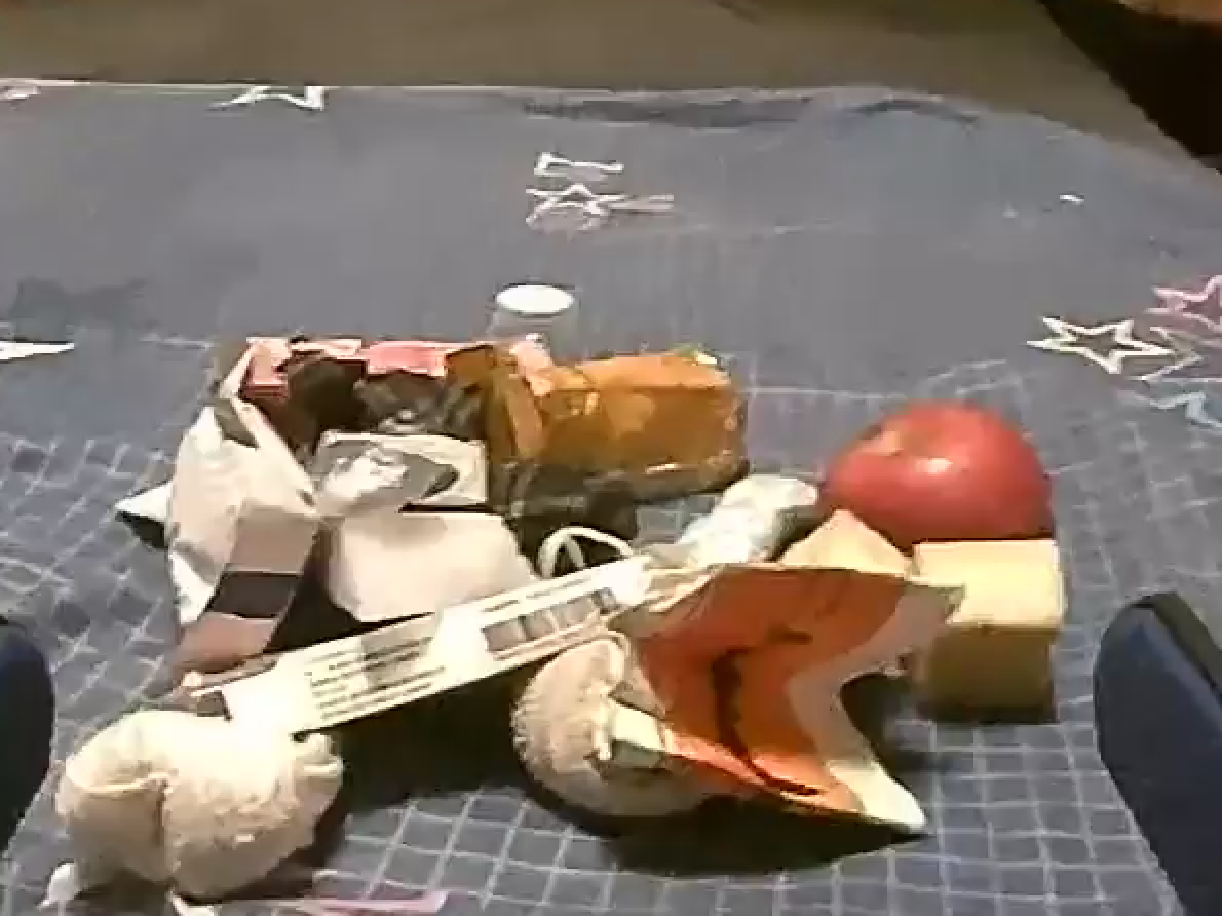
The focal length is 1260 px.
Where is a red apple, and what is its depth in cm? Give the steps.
Pixel: (937, 473)
Endpoints: (821, 484), (1040, 466)
Span in pixels = sqrt((1040 - 821)**2 + (484 - 466)**2) = 220 px
True span ~ 6.9 cm
Distance from the camera = focal length * true span / span in pixels = 1260 * 6.9 / 220 = 39.5 cm
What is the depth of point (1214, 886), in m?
0.086
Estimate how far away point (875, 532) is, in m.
0.365
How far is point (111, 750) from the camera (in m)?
0.240
